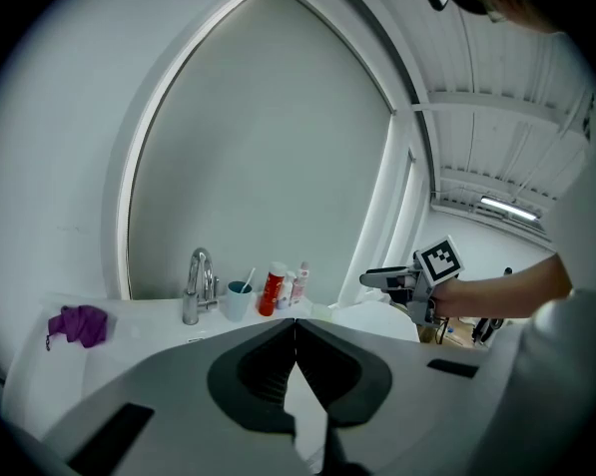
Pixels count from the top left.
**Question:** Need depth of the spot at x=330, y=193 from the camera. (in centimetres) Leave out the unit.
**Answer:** 87.7

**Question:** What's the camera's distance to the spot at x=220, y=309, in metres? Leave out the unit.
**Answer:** 0.480

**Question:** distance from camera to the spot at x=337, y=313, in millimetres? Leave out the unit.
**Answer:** 1044

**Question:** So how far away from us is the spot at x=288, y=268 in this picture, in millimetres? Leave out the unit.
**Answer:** 836

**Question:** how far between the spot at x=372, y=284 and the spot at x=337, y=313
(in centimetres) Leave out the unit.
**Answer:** 92.5

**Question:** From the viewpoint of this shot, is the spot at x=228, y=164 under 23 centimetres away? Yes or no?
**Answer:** No.

